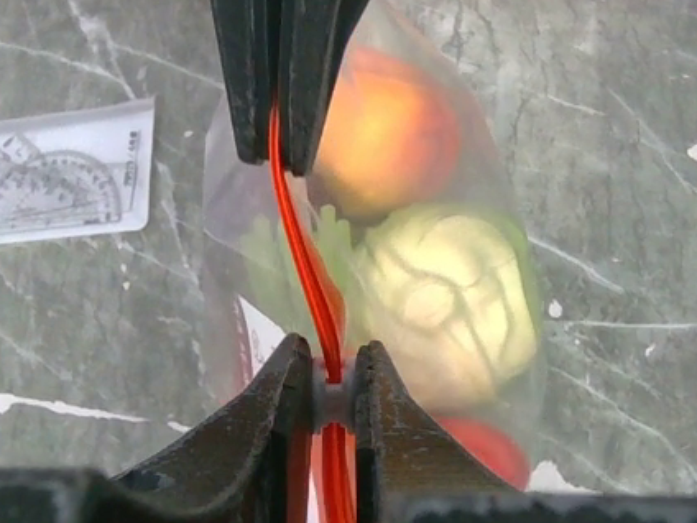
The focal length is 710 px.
[INFO] measured depth of the point at x=36, y=403 (inches): 15.0
[INFO] camera range to the point at x=475, y=78 (inches): 15.1
[INFO] the point at x=609, y=342 depth from viewpoint (inches): 13.0
[INFO] measured distance the point at x=10, y=405 to the point at x=23, y=306 (inches): 2.1
[INFO] distance camera to the point at x=23, y=306 (inches): 15.7
[INFO] measured distance the point at x=36, y=403 to the point at x=22, y=236 (inches): 3.8
[INFO] est. distance the point at x=609, y=342 to the point at x=152, y=236 (inches): 9.7
